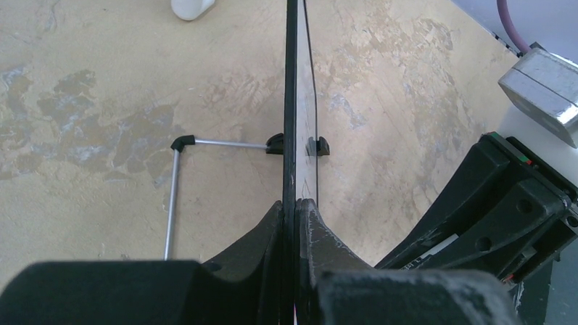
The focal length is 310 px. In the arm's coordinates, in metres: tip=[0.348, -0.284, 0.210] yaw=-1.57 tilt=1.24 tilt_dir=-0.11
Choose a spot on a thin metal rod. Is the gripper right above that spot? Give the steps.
Thin metal rod: pixel (174, 194)
Going straight down, the gripper lands at: (245, 243)
Offset right in the picture ≈ -0.074 m
Offset up in the picture ≈ 0.045 m
Picture right, in the arm's axes = (cos(yaw), sin(yaw)) = (cos(-1.57), sin(-1.57)) = (0.001, -1.000)
Picture up, in the arm's axes = (-sin(yaw), cos(yaw)) = (1.000, 0.001)
Move = offset right · picture right + offset up · picture up = -0.074 · (0.001, -1.000) + 0.045 · (1.000, 0.001) = (0.045, 0.074) m
Goal = tip + move = (0.348, -0.284) + (0.045, 0.074) = (0.393, -0.210) m
Distance to move = √(0.045² + 0.074²) = 0.087 m
Lined up (within 0.02 m)? 0.087 ≥ 0.02, so no
